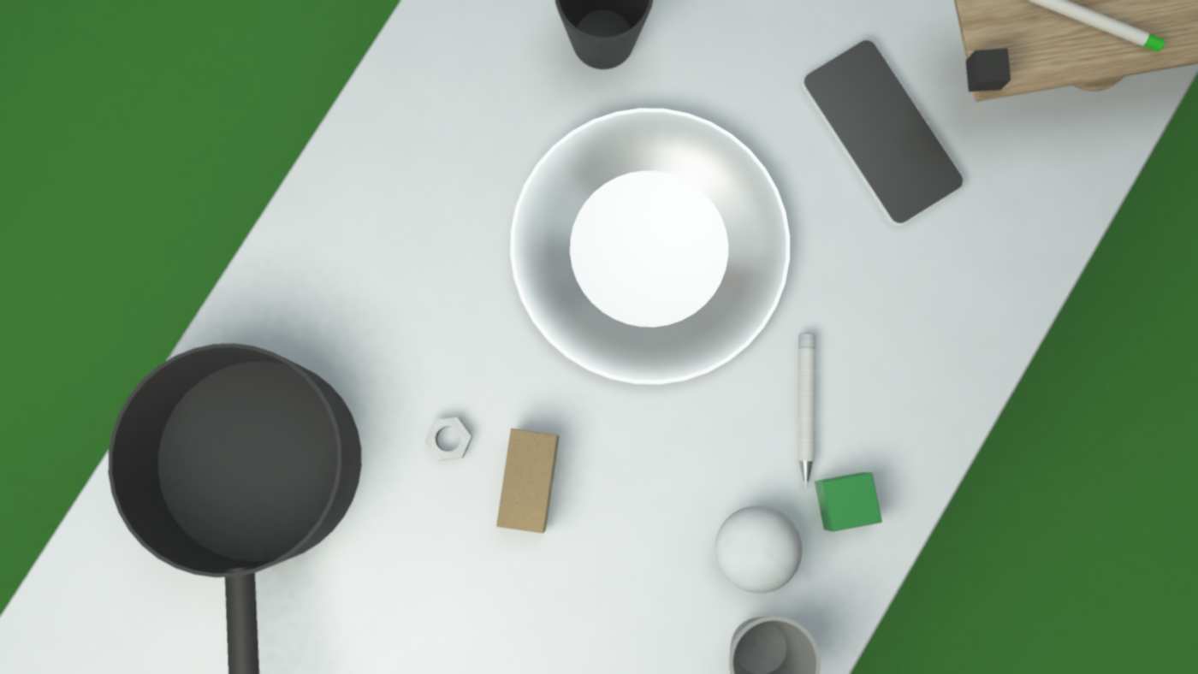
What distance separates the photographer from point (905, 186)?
1042mm

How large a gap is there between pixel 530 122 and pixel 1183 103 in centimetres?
112.2

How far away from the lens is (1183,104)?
1763 mm

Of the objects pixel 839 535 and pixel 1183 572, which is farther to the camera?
pixel 1183 572

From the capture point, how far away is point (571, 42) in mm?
1025

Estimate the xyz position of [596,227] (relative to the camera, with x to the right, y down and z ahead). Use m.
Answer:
(-0.002, -0.089, 1.042)

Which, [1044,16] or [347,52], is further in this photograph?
[347,52]

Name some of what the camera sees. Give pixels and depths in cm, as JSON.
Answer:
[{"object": "pot", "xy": [233, 470], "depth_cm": 102.1}, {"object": "marker", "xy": [806, 404], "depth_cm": 101.8}]

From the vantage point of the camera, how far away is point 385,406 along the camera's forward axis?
1031 millimetres

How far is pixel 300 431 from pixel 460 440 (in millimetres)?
130

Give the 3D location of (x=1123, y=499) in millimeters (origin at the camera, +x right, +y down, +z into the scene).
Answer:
(699, 217, 1706)

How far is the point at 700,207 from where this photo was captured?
3.426 feet

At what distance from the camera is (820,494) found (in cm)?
100.8

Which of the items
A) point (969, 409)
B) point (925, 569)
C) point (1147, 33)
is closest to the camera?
point (1147, 33)

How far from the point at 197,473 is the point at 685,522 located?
1.283 ft

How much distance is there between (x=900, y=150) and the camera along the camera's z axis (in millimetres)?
1045

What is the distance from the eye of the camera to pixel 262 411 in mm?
1026

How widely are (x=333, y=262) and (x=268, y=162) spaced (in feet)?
2.516
